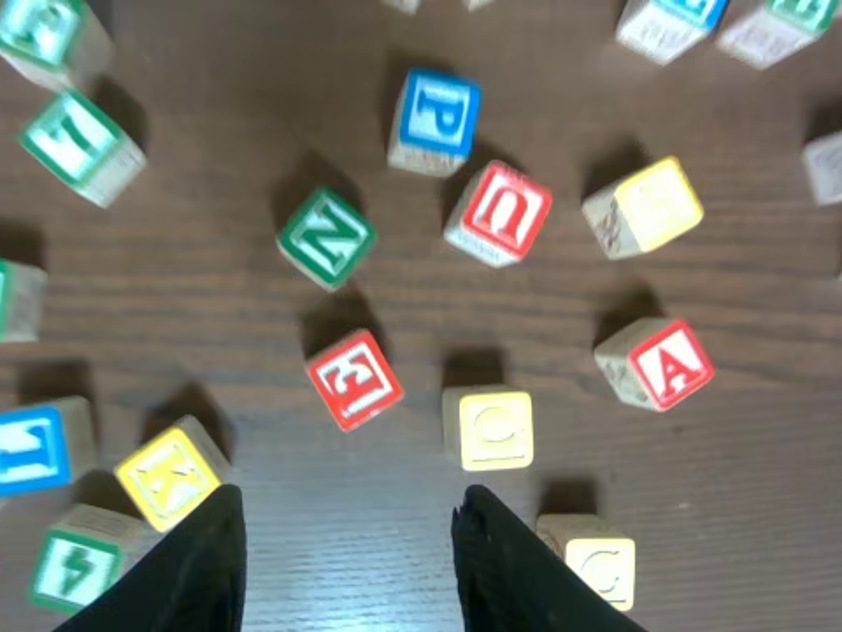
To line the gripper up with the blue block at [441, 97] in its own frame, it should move 1.5 in right and 2.0 in up.
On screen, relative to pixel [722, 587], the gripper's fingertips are higher.
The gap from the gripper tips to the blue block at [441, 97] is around 7.3 in.
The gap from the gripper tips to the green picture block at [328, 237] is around 5.7 in.
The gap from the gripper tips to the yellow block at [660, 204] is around 8.2 in.
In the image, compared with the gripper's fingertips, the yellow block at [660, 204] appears higher.
